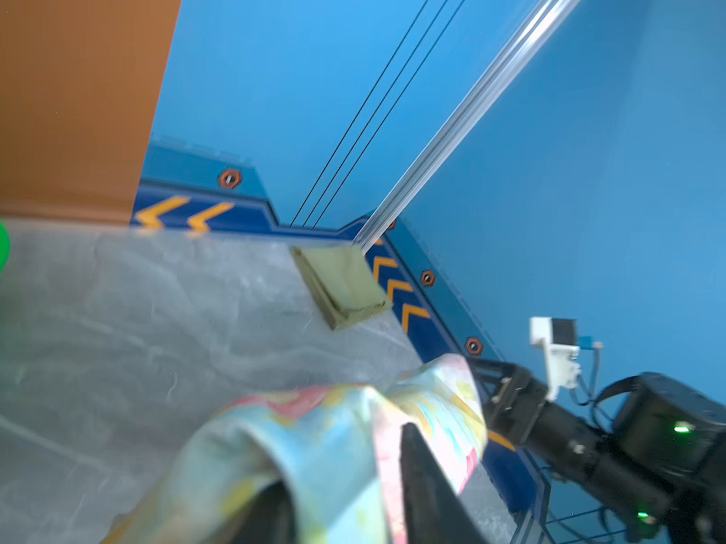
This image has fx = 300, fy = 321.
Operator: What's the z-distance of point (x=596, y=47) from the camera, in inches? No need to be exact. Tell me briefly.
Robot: The z-distance from the camera to point (x=596, y=47) is 23 inches.
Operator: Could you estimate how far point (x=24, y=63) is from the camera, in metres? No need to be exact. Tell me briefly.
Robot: In camera coordinates, point (x=24, y=63) has a depth of 0.32 metres.
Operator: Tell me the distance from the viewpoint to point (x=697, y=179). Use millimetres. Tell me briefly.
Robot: Point (x=697, y=179) has a depth from the camera of 514 millimetres.
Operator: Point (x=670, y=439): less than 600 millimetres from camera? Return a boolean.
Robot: True
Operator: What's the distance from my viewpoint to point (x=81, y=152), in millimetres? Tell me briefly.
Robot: Point (x=81, y=152) appears at a camera distance of 407 millimetres.
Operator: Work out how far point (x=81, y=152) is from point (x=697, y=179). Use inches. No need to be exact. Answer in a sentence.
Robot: A string stretched from point (x=81, y=152) to point (x=697, y=179) would measure 37 inches.
